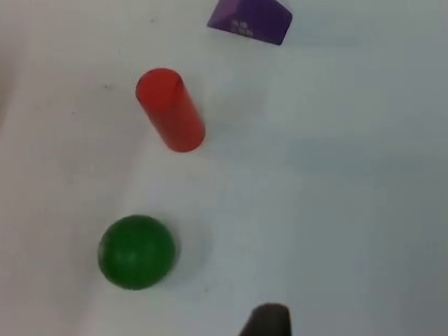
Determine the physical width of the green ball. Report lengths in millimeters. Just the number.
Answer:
44
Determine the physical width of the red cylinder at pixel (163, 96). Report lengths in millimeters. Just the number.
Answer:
27
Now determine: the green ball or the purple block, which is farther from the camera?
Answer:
purple block
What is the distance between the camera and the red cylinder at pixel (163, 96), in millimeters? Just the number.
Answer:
394
